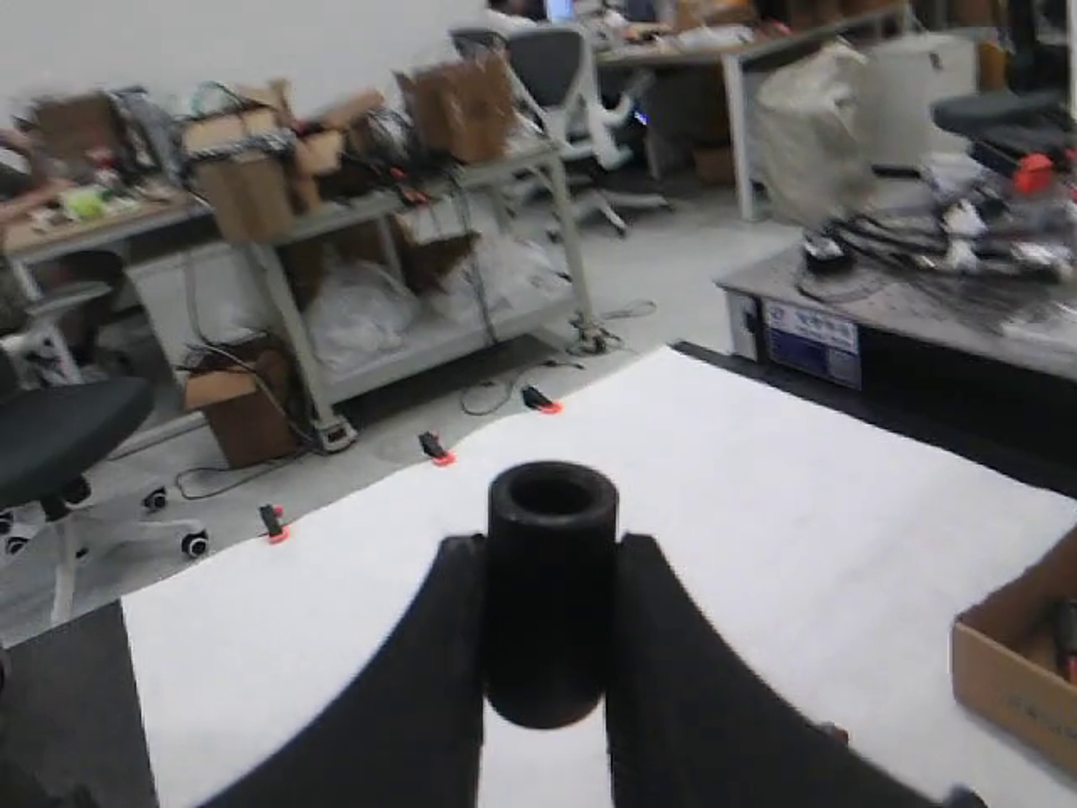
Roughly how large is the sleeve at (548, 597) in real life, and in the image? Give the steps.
Actual size: about 3.7 cm
Edges: (541, 730), (556, 459)
Size in pixels = sqrt((556 - 541)^2 + (730 - 459)^2) = 271 px
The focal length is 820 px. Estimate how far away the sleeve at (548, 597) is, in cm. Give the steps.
Distance = focal length * actual size / size in pixels = 820 * 3.7 / 271 = 11.2 cm
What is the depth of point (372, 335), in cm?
250.4
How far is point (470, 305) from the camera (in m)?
2.638
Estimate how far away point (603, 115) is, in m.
3.607
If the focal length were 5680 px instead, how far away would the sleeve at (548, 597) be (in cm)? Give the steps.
Distance = focal length * actual size / size in pixels = 5680 * 3.7 / 271 = 77.5 cm
